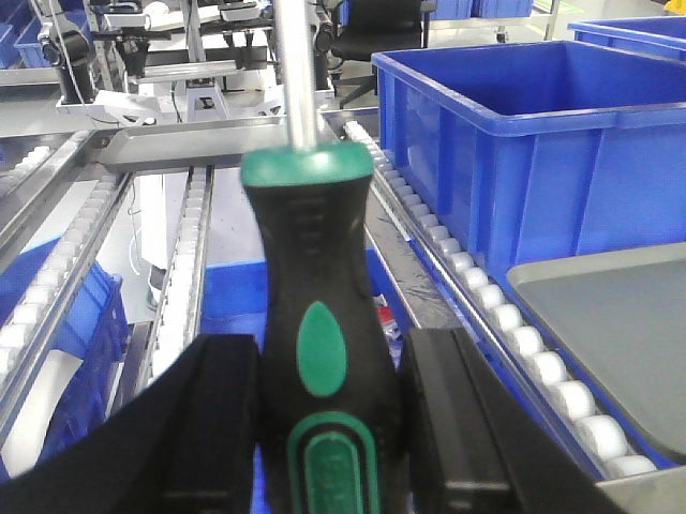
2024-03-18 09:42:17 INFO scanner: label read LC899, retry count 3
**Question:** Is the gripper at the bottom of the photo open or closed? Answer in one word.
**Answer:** Closed

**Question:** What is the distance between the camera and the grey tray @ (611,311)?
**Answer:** 48.0 centimetres

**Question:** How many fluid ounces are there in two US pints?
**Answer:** 32 fluid ounces

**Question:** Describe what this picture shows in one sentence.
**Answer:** A black and green gripper is seen close up above a workstation with rows of white rollers, blue plastic bins and grey trays.

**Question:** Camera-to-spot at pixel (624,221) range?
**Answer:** 54.4 centimetres

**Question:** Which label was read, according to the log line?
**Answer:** LC899

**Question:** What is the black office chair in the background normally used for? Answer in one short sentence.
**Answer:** It is used for sitting on.

